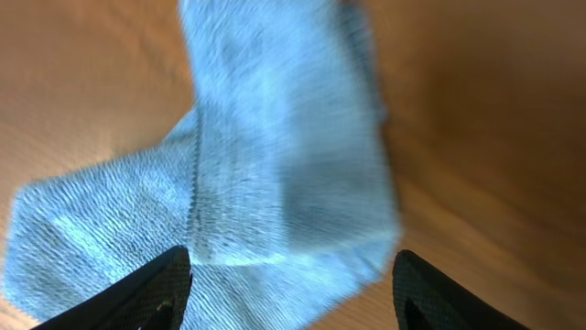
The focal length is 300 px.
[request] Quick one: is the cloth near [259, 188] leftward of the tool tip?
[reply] yes
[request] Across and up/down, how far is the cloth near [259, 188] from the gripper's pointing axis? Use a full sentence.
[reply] The sideways and vertical offset from the gripper's axis to the cloth near [259, 188] is 0.020 m to the left and 0.023 m down.
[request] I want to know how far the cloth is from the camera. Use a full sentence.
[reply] The cloth has a depth from the camera of 0.192 m.
